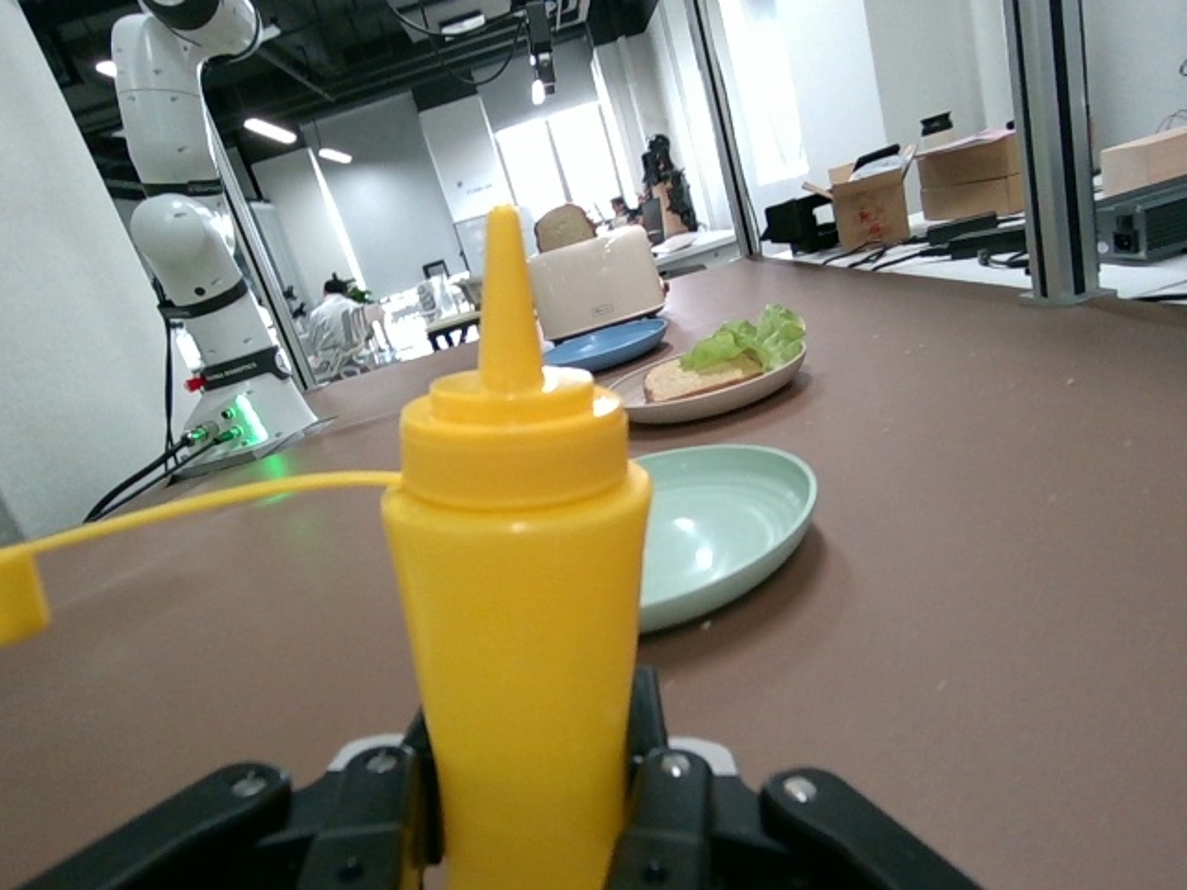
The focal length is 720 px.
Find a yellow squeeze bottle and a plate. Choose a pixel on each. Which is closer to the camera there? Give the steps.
Yellow squeeze bottle: at (516, 514), depth ~ 10.2 cm
Plate: at (731, 505), depth ~ 42.6 cm
Comparison: 10.2 < 42.6
Closer to the camera: yellow squeeze bottle
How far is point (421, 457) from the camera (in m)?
0.104
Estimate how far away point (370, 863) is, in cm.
8.8
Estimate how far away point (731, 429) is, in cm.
58.6
